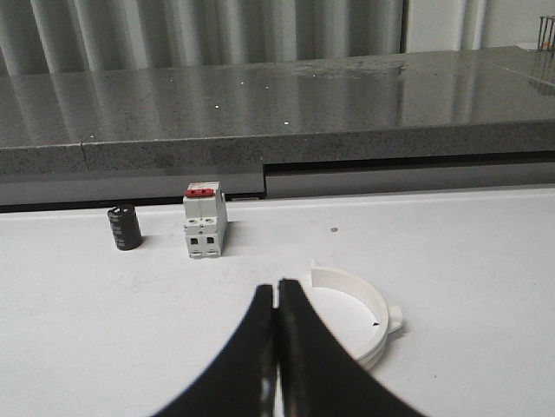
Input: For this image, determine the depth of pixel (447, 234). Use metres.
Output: From the lens, pixel (447, 234) is about 0.49 m away.
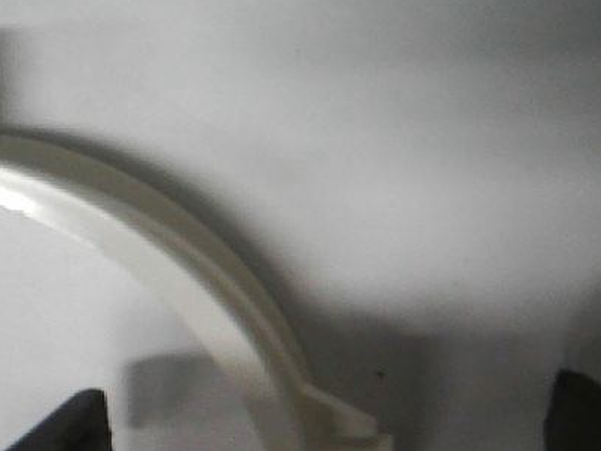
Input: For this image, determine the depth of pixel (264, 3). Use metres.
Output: From the lens, pixel (264, 3) is about 0.12 m away.
